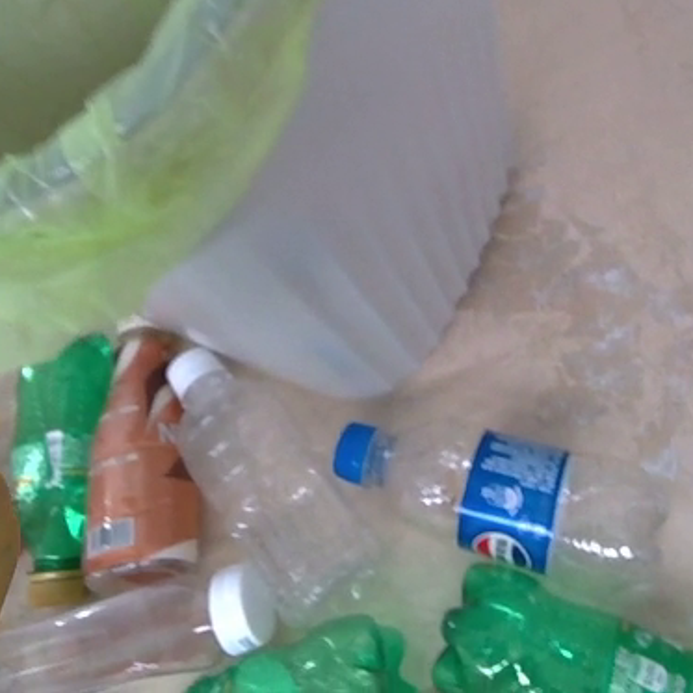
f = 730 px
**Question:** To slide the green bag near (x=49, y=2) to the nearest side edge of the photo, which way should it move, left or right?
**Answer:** Left

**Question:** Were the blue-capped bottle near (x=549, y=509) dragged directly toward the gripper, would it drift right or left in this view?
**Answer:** Left

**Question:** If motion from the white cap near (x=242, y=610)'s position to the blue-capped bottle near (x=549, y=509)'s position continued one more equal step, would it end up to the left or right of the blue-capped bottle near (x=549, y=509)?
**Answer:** Right

